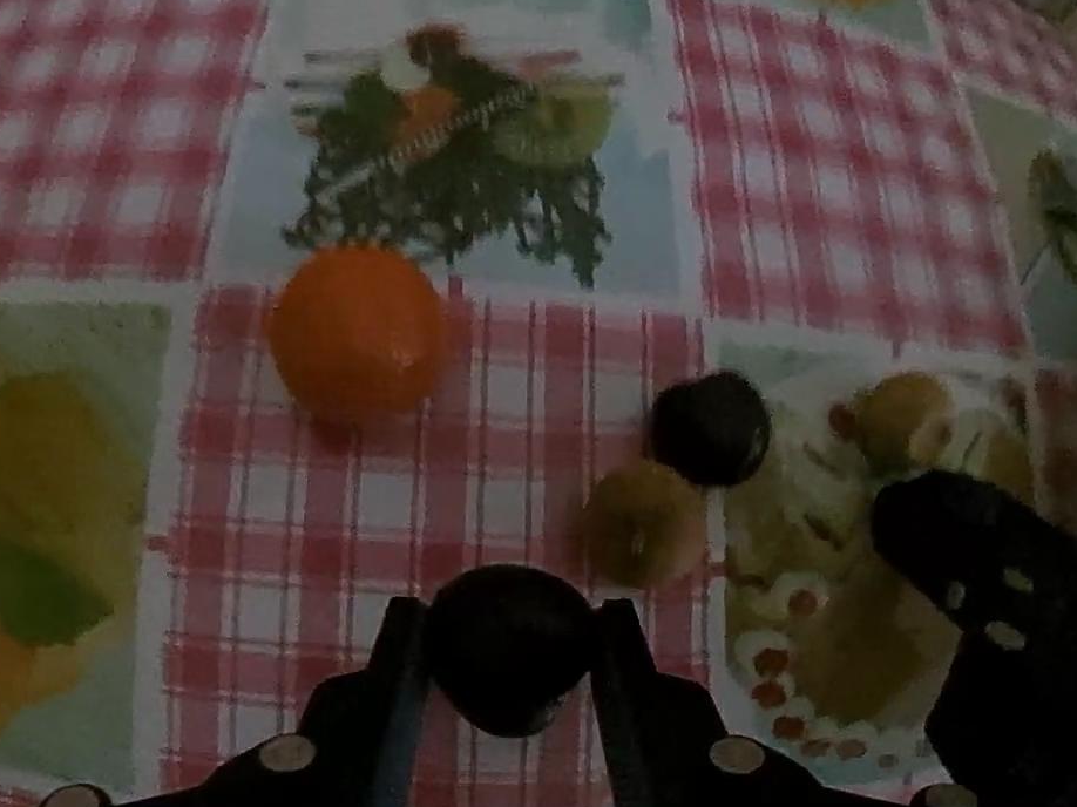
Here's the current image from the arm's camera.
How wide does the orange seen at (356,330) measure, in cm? Around 3.5 cm.
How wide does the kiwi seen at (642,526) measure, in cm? Around 2.6 cm.
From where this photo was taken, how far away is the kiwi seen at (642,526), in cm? Around 14.2 cm.
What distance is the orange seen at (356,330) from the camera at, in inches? Around 5.3 in.
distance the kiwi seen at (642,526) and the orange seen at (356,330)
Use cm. Around 6.8 cm.
